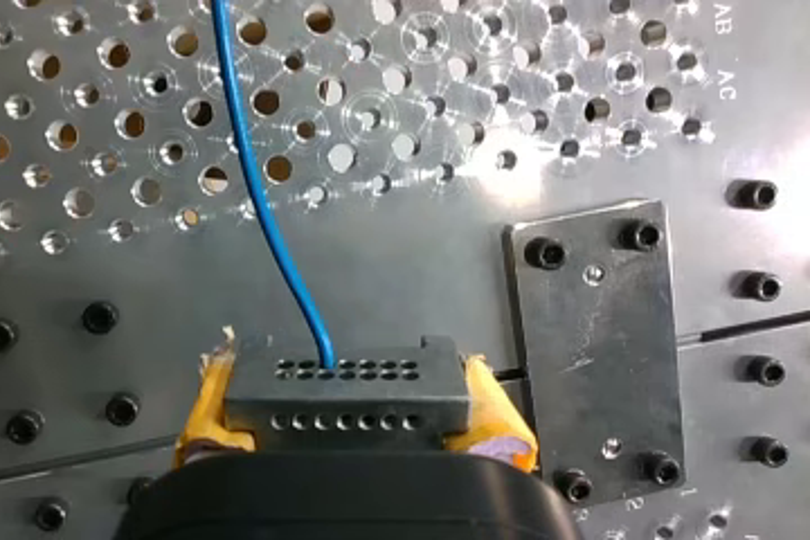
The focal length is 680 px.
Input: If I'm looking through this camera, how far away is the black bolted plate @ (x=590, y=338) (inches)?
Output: It's about 8.7 inches away.
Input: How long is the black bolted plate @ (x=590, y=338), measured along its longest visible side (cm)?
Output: I'd put the black bolted plate @ (x=590, y=338) at 9.9 centimeters.
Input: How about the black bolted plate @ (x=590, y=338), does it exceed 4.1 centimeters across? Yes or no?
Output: yes
